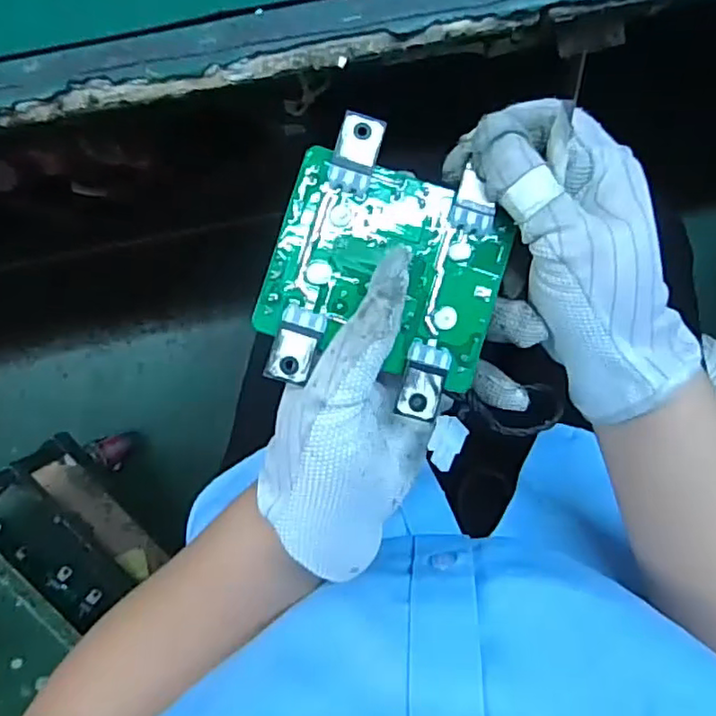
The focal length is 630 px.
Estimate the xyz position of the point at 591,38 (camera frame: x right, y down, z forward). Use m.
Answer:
(0.169, -0.232, 0.434)

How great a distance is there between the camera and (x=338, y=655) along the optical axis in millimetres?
248

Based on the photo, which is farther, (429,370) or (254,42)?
(254,42)

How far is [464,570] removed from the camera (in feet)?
0.941

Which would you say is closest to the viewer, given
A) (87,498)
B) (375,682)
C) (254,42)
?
(375,682)

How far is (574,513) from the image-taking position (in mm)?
391

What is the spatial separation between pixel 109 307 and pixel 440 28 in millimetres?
857

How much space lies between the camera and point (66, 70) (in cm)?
32.7

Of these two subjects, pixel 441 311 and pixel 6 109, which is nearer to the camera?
pixel 441 311

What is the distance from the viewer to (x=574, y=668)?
0.239 m

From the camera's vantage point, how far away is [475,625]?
0.260 meters

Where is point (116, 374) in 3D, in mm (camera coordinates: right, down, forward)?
(-399, 25, 1086)

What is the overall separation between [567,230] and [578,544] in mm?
230

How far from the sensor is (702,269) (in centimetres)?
114.7

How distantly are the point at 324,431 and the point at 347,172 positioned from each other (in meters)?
0.094

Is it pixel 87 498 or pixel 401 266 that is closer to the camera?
pixel 401 266

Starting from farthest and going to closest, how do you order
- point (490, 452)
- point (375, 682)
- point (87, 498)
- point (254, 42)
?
point (87, 498) → point (490, 452) → point (254, 42) → point (375, 682)

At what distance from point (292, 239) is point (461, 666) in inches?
6.97

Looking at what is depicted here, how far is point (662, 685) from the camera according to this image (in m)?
0.224

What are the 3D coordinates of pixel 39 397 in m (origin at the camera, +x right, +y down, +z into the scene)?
(-0.532, 0.064, 1.111)

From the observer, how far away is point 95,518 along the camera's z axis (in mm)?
996

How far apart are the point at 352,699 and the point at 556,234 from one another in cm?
18.3

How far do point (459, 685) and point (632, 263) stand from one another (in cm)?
17.2
